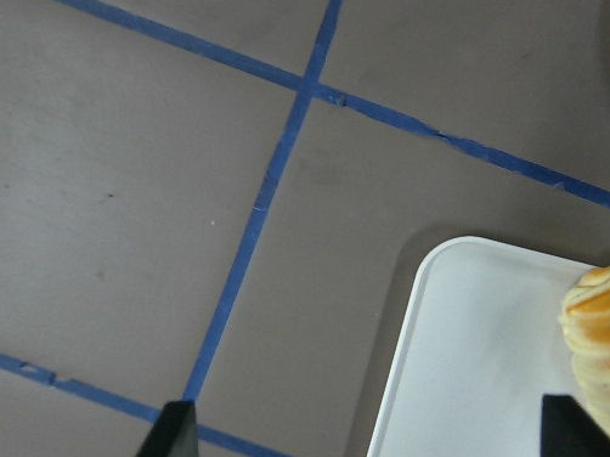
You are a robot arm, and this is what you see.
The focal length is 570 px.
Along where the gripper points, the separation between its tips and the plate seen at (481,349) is 8.2in.
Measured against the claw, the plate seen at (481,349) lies right.
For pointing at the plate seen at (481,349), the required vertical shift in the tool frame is down.
